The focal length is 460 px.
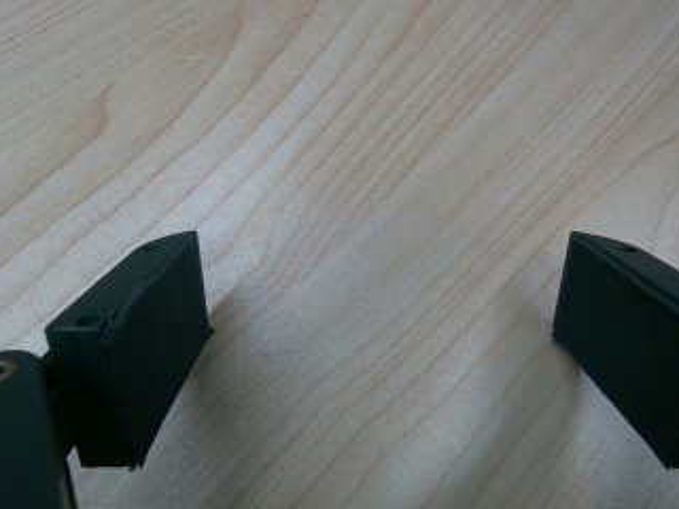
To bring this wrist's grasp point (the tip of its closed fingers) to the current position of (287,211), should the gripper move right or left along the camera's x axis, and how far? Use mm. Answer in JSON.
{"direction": "left", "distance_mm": 24}

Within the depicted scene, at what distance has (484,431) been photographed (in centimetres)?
9.2

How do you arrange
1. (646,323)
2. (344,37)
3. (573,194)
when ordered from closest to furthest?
(646,323) < (573,194) < (344,37)

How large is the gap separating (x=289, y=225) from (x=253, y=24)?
76mm

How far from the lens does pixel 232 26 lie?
145mm

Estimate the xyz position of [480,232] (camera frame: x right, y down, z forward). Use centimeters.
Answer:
(3.4, -0.5, 11.2)

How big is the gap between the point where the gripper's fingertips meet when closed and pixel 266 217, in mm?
33

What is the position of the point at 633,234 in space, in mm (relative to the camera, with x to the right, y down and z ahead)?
(72, -5, 112)

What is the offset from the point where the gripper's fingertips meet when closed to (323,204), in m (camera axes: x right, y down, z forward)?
(-0.015, -0.019, 0.003)

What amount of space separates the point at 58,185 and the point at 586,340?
0.126 m

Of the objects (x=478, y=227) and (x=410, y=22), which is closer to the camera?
(x=478, y=227)

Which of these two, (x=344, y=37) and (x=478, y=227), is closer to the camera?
(x=478, y=227)

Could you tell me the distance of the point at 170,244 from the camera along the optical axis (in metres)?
0.079

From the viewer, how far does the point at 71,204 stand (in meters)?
0.116

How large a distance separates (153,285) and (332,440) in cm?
4.8

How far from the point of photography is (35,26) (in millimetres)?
146

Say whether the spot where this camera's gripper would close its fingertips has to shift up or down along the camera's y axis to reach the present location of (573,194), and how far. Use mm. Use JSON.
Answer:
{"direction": "up", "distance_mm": 22}

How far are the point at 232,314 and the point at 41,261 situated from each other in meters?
0.048

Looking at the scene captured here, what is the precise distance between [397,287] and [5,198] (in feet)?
0.333

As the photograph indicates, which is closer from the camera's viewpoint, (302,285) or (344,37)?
(302,285)

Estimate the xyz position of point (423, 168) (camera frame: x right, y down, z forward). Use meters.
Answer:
(0.022, -0.023, 0.120)

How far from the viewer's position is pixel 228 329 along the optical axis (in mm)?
101

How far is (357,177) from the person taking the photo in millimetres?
119

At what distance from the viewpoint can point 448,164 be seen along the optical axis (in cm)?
12.1

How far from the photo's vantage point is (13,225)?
0.113 metres

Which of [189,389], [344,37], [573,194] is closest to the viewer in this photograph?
[189,389]

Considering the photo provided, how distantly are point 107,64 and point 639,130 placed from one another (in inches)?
6.13
